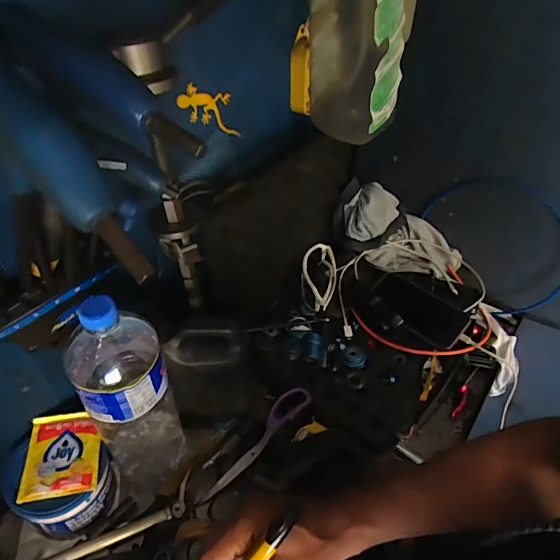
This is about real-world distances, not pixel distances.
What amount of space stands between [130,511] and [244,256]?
35.7cm

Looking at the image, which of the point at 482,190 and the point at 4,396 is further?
the point at 482,190

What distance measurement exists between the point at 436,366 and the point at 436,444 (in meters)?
0.133

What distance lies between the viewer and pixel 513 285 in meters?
0.743

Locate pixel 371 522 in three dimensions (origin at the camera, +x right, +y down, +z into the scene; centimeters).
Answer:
(7.8, 20.6, 36.0)

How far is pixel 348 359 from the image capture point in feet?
2.046

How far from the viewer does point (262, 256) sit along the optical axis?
64.8cm

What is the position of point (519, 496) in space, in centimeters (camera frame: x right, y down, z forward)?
(21.1, 19.1, 37.5)

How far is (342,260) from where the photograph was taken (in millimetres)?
765

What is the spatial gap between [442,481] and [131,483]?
384mm

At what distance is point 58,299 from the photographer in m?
0.397

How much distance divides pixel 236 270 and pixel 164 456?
26.7 cm

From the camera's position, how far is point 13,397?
47.0 centimetres

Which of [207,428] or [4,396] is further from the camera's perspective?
[207,428]

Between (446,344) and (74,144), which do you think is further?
(446,344)

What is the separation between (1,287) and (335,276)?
0.478 m

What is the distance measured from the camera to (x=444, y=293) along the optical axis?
27.42 inches

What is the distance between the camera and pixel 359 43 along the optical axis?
28.0cm

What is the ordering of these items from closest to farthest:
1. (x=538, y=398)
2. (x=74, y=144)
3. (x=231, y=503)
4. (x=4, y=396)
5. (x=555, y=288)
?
(x=74, y=144) → (x=4, y=396) → (x=231, y=503) → (x=555, y=288) → (x=538, y=398)

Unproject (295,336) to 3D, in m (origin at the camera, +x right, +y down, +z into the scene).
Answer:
(0.024, 0.090, 0.671)

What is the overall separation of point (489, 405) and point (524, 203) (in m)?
0.358

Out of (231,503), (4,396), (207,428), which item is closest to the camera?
(4,396)

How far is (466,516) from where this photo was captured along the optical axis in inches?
14.78
